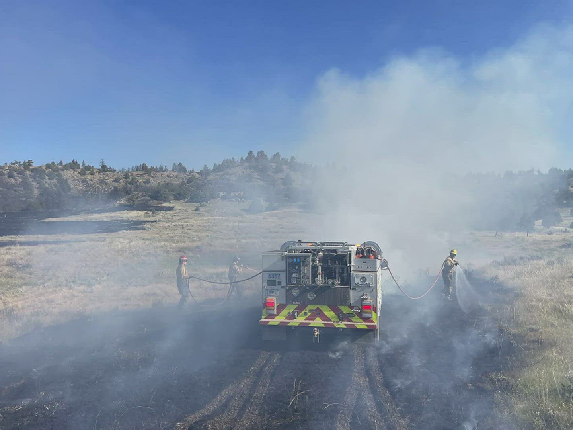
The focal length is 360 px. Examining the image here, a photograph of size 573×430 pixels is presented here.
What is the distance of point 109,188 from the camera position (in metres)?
23.7

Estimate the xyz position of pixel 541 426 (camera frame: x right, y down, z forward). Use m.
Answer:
(3.52, 2.91, 4.97)

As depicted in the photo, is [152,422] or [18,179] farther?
[18,179]

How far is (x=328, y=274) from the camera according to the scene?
8.20 meters

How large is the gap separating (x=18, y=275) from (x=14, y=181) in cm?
1192

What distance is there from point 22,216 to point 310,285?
16.6 metres

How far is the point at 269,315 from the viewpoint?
25.9 ft

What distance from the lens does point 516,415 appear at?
519cm

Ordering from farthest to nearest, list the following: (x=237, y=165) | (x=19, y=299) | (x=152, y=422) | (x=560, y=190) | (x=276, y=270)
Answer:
(x=237, y=165) → (x=560, y=190) → (x=19, y=299) → (x=276, y=270) → (x=152, y=422)

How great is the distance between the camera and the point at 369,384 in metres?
6.26

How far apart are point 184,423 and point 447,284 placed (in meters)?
9.40

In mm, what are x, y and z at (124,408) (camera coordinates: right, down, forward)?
(-2520, 3015, 5544)

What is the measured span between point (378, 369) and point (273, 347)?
2.28 m

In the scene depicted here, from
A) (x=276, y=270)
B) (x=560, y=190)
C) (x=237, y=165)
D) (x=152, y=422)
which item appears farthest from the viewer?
(x=237, y=165)

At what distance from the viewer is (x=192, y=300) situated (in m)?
12.1

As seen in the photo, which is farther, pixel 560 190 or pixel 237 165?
pixel 237 165

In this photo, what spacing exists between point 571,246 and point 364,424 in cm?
1593

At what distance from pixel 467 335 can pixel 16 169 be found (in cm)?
2581

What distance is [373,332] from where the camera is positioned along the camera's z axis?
770 centimetres

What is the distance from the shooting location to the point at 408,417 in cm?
528

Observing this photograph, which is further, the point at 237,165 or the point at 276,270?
the point at 237,165

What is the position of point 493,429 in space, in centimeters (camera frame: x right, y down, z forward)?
(286, 296, 497)

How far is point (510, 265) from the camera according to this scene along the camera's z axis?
1504 centimetres
